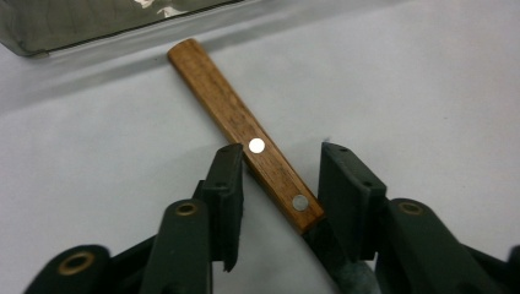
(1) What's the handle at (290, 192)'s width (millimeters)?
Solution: 11 millimeters.
